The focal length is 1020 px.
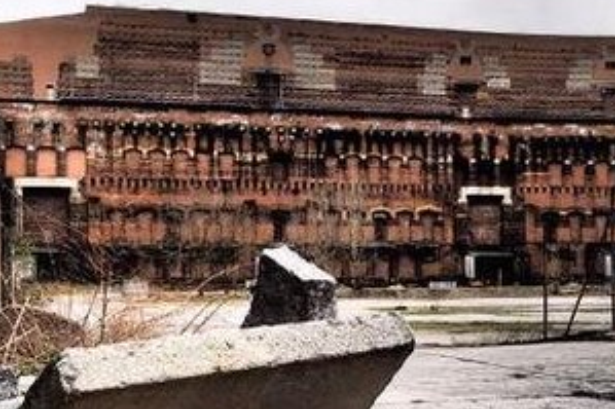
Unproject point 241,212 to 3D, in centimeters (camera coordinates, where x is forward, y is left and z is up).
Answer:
(3452, 218, -27)

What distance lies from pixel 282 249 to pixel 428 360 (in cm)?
586

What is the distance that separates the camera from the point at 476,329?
13477 millimetres

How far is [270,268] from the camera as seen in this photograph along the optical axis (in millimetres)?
3533

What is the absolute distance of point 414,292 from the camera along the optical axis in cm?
2827

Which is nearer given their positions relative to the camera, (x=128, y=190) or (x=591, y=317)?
(x=591, y=317)

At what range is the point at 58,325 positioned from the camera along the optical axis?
26.8 ft

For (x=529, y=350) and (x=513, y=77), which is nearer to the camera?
(x=529, y=350)

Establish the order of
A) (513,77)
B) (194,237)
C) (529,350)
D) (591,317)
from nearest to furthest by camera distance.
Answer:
(529,350) → (591,317) → (194,237) → (513,77)

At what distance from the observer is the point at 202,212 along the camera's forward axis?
34060mm

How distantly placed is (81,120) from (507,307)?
1814 centimetres

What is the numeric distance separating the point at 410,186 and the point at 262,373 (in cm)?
3453

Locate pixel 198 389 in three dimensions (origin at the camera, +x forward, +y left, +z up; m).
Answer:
(2.20, 0.23, -0.39)

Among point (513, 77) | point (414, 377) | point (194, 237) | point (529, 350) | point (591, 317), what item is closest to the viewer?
point (414, 377)

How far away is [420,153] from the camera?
3704 centimetres

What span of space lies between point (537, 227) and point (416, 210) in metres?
4.28

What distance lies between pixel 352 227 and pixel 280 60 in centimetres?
833

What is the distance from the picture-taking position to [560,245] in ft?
117

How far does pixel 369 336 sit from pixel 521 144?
35.8 meters

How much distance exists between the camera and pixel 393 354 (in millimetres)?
2615

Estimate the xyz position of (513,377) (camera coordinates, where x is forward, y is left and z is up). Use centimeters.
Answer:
(754, -153, -128)

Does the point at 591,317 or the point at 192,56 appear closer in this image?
the point at 591,317

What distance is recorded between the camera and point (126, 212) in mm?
33726
